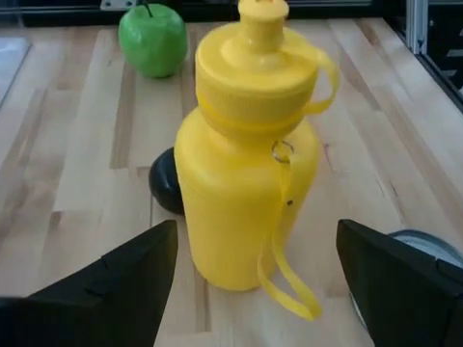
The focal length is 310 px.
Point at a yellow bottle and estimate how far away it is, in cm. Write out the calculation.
Pixel: (248, 173)
Edges: (175, 150), (318, 162)
Apparent size = sqrt((318 - 175)^2 + (162 - 150)^2) = 144 px
Physical size ≈ 6.9 cm
Depth = focal length * physical size / apparent size = 310 * 6.9 / 144 = 14.9 cm
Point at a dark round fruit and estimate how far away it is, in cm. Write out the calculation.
Pixel: (163, 183)
Edges: (159, 156), (168, 211)
Apparent size = sqrt((168 - 159)^2 + (211 - 156)^2) = 56 px
Physical size ≈ 4.6 cm
Depth = focal length * physical size / apparent size = 310 * 4.6 / 56 = 25.5 cm
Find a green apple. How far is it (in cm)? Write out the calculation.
Pixel: (152, 38)
Edges: (119, 40), (186, 40)
Apparent size = 186 - 119 = 67 px
Physical size ≈ 7.7 cm
Depth = focal length * physical size / apparent size = 310 * 7.7 / 67 = 35.6 cm
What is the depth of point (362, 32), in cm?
48.0
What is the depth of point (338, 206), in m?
0.286
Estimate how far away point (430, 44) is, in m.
0.554
